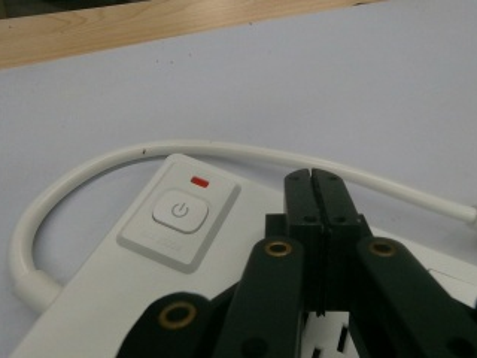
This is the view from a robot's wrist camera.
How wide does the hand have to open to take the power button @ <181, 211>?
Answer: 18 millimeters
